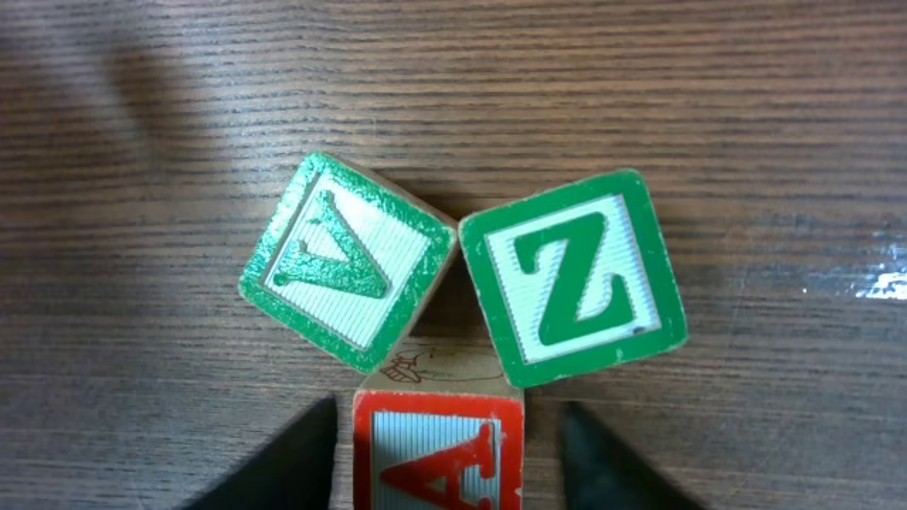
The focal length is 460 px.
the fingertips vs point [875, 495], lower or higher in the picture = higher
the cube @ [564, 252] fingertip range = 4.5 centimeters
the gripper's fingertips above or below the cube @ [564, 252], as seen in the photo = below
